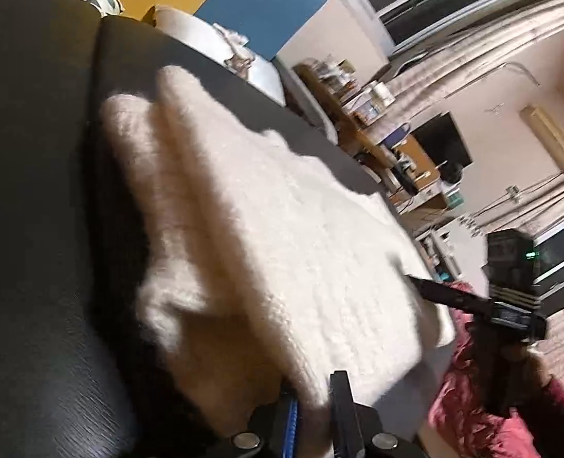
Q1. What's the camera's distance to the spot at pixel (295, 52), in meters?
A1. ~1.39 m.

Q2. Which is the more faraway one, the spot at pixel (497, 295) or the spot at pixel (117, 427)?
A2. The spot at pixel (497, 295).

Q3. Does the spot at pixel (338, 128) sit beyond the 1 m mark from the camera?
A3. Yes.

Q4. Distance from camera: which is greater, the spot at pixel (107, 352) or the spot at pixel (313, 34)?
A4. The spot at pixel (313, 34).

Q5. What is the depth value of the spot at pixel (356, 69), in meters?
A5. ~1.62 m.

